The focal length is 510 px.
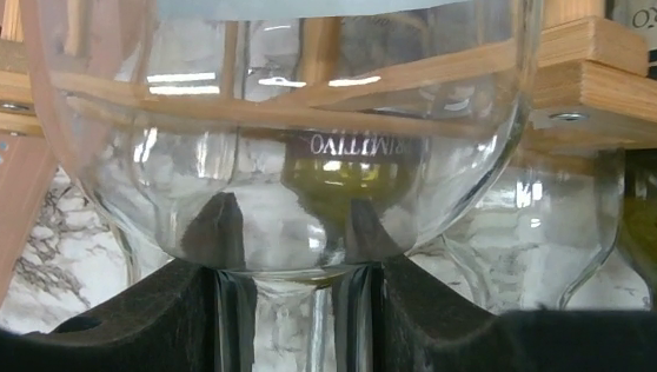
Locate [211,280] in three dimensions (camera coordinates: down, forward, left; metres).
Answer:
(0.019, 0.103, 0.024)

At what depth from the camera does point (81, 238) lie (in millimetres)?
411

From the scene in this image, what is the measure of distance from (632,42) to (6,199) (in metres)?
0.425

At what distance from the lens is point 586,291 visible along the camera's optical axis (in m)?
0.309

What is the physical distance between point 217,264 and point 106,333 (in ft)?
0.119

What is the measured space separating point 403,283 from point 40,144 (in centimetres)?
38.9

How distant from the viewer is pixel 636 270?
237 millimetres

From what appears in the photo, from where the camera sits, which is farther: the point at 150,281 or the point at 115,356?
the point at 150,281

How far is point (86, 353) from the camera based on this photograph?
0.049 m

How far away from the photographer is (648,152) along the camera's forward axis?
0.216 meters

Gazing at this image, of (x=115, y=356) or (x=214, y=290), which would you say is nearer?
(x=115, y=356)

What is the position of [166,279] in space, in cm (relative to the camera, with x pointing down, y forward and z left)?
(1.8, 9.7, 3.1)

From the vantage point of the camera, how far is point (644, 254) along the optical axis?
227 mm

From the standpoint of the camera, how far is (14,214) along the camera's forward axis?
401 mm

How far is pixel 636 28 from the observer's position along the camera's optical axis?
0.708ft

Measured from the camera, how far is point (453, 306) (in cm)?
8.3

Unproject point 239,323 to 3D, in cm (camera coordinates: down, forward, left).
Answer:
(3.1, 11.5, 2.0)

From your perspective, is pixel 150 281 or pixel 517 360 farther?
pixel 150 281

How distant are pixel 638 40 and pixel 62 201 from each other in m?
0.425
